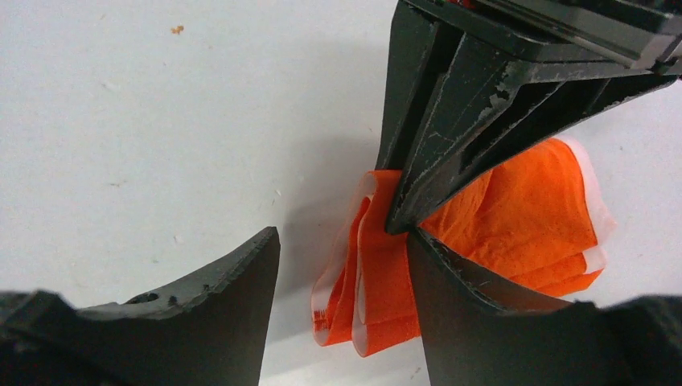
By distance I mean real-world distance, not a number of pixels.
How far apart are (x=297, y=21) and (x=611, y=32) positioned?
0.466 ft

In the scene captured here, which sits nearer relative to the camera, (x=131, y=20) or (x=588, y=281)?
(x=131, y=20)

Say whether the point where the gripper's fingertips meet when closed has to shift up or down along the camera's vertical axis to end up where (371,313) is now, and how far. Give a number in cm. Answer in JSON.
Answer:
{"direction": "down", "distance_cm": 3.1}

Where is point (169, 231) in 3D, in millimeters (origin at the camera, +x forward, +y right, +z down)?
(141, -71, 15)

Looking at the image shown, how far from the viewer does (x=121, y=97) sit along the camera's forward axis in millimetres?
136

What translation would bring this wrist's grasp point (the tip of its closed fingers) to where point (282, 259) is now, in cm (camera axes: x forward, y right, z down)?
(1.3, -2.8, 1.3)

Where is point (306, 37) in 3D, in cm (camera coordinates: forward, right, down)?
(17.7, -1.9, -8.1)

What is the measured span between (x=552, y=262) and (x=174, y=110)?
0.224 meters

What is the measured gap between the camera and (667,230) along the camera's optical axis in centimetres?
36.4

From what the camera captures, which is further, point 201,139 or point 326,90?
point 326,90

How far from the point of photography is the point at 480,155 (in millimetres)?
122

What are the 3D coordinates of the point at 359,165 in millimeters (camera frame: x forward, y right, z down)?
(187, 8, -16)

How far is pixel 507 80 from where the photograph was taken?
0.084m

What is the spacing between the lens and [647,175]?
0.351 metres

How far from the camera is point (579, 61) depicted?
89mm

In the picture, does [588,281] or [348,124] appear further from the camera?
[588,281]

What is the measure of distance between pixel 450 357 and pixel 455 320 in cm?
1.1

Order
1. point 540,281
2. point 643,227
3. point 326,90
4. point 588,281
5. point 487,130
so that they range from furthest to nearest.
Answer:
point 643,227 > point 588,281 > point 540,281 > point 326,90 > point 487,130

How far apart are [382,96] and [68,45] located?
0.469 feet

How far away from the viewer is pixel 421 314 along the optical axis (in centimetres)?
12.0

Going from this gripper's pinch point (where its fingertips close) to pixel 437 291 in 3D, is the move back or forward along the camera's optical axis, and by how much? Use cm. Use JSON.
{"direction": "back", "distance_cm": 5.0}

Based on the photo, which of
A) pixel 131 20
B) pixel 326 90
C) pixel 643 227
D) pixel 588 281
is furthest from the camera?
pixel 643 227

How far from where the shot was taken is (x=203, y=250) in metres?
0.146

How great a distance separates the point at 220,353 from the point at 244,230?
0.081 m

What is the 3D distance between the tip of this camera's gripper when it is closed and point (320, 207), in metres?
0.029

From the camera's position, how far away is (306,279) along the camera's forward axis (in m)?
0.168

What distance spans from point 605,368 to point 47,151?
0.166 m
